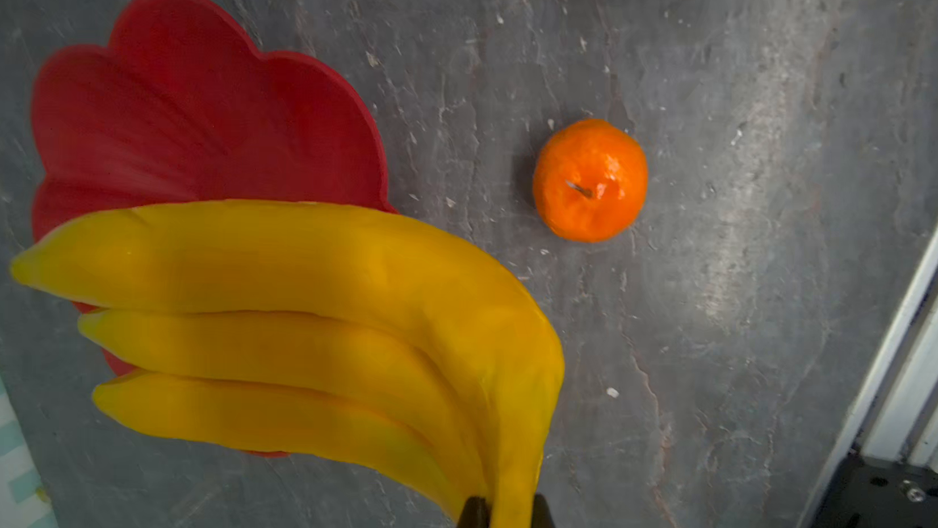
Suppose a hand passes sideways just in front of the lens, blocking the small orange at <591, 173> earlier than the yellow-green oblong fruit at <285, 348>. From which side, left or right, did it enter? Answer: right
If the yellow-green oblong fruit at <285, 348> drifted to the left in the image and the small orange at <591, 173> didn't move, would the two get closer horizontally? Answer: no
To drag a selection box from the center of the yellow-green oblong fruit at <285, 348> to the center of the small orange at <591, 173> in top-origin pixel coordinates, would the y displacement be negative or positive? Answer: negative
